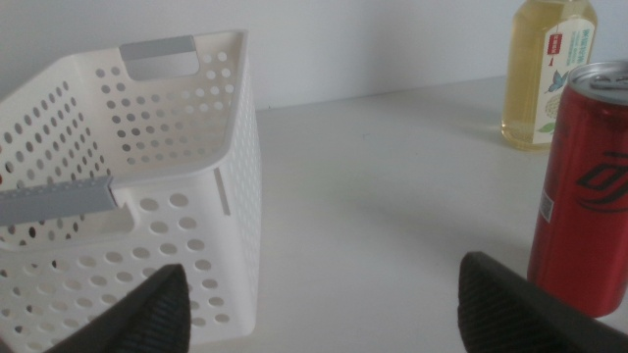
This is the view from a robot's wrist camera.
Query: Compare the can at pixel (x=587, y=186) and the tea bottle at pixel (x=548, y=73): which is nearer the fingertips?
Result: The can.
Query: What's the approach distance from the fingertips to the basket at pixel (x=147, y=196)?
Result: Approximately 11.0 cm.
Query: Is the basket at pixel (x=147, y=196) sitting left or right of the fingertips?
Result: Left.
